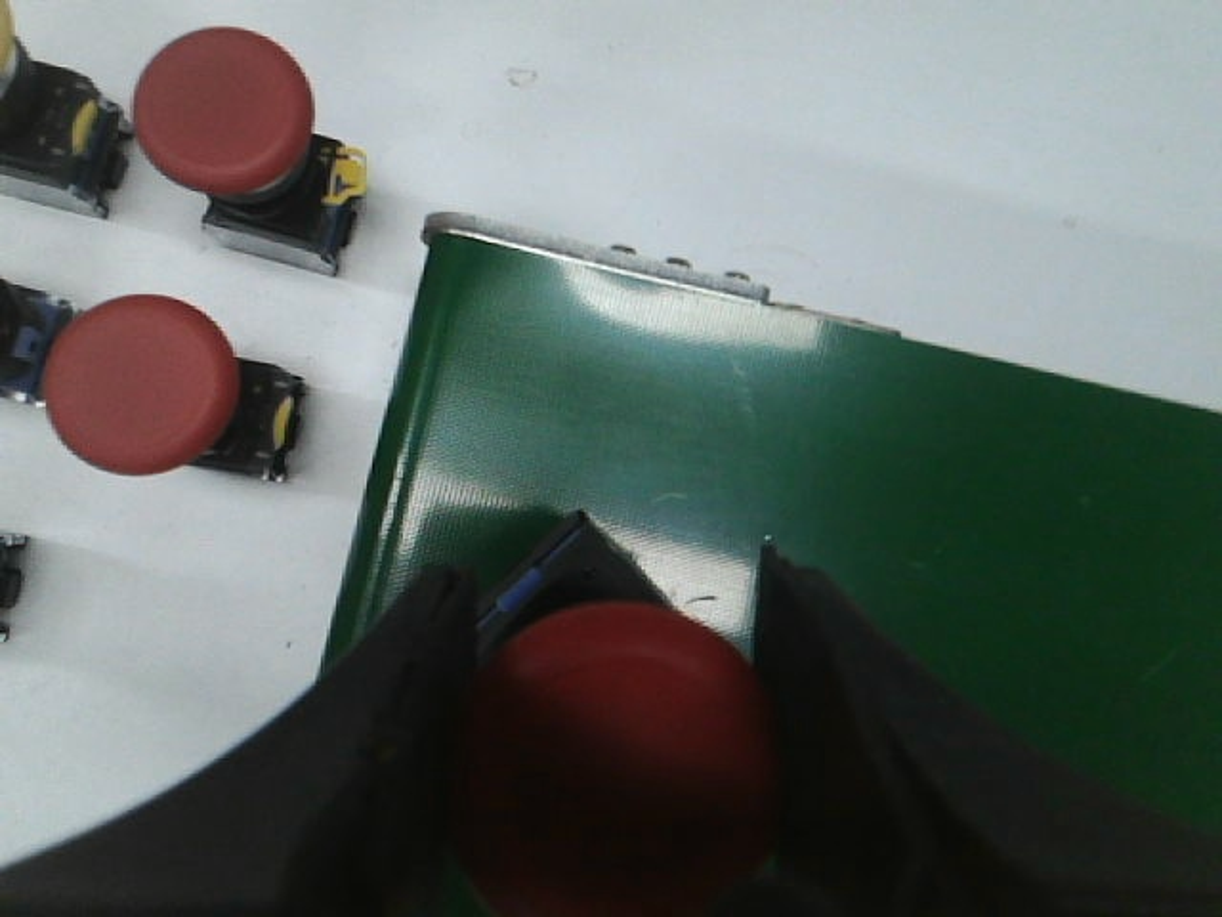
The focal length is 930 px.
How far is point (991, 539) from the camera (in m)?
0.22
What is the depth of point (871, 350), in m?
0.22
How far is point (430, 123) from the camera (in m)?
0.29
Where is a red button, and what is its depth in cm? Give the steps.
Location: (142, 371)
Opposite edges: (141, 295), (141, 472)
Span in the image = 472 - 295 = 177 px
Real span ≈ 3.7 cm
Depth = focal length * real span / span in the image = 930 * 3.7 / 177 = 19.4 cm
